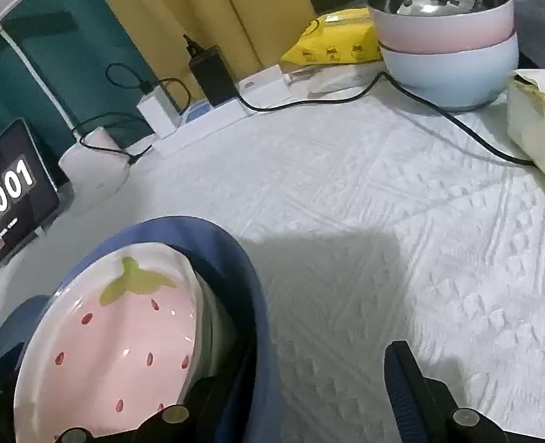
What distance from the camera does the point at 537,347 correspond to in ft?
0.39

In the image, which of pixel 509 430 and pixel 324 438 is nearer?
pixel 509 430

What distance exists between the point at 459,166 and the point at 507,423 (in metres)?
0.17

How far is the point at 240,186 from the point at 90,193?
27.3 cm

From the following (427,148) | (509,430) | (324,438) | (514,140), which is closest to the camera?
(509,430)

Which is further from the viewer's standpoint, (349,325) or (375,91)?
(375,91)

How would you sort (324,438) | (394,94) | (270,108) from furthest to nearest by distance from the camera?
(270,108)
(394,94)
(324,438)

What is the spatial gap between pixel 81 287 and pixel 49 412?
2.64 inches

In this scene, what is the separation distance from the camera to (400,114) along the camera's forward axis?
0.946 ft

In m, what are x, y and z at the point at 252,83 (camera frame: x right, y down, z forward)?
(-0.029, -0.175, 0.425)

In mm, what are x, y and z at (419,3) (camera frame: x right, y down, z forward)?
(117, -191, 243)

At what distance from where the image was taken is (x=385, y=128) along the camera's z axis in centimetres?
28.4

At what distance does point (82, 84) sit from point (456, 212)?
0.53 m

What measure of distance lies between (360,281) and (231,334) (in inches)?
3.82

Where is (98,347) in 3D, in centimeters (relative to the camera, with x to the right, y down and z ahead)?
(-9.3, 6.2, 16.1)

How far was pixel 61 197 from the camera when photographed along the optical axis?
48.2 centimetres

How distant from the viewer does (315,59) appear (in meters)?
0.37

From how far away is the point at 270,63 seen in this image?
0.44 meters

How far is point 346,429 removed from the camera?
139 millimetres

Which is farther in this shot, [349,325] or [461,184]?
[461,184]

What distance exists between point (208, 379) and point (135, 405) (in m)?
0.09

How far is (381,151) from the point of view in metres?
0.27

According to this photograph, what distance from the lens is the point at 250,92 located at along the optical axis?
1.337ft
